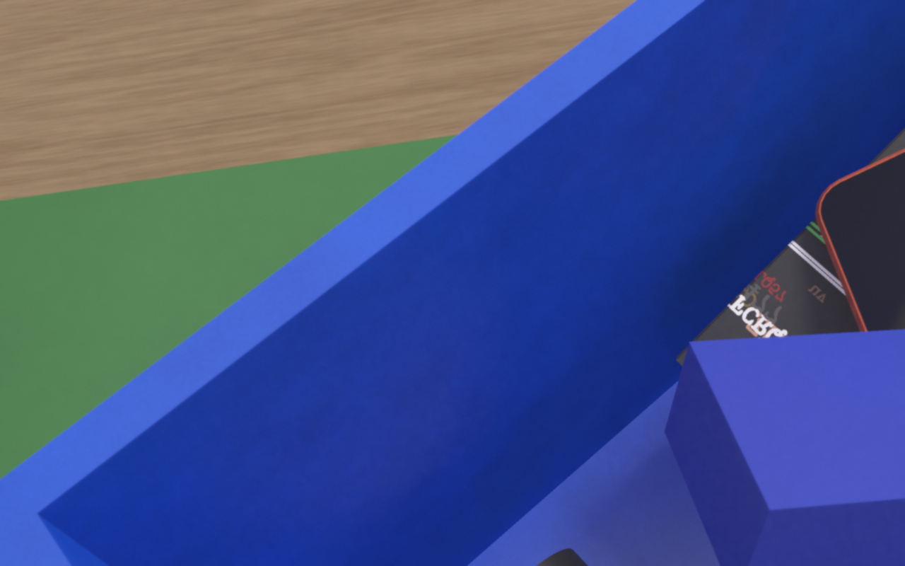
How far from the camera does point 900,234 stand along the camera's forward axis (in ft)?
1.006

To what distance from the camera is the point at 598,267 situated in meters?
0.315

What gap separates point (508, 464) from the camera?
1.225ft

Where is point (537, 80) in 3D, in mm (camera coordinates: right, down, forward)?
(19, -45, 249)

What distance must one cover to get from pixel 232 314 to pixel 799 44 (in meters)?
0.175

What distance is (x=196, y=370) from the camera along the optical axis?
0.223m

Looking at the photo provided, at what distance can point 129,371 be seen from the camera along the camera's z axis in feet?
1.576

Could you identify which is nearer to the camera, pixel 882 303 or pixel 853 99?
pixel 882 303

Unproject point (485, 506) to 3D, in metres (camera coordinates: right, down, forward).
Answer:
(0.011, 0.077, 0.386)

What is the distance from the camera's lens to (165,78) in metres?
0.953

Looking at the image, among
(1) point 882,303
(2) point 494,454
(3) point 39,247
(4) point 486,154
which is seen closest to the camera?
(4) point 486,154

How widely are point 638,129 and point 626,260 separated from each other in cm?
5.9

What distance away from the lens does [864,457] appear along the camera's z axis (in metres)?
0.230

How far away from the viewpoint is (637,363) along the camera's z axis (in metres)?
0.394

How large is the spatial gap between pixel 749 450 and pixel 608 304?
11.4 centimetres

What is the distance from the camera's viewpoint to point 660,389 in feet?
1.427

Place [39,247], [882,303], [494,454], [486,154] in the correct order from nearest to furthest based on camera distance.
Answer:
1. [486,154]
2. [882,303]
3. [494,454]
4. [39,247]

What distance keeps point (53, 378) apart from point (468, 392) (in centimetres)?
24.6

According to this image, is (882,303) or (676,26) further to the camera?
(882,303)

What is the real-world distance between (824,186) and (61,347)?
0.323m

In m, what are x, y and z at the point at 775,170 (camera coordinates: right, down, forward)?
(0.104, -0.036, 0.360)

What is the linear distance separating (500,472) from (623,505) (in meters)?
0.071

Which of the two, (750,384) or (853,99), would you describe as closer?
(750,384)
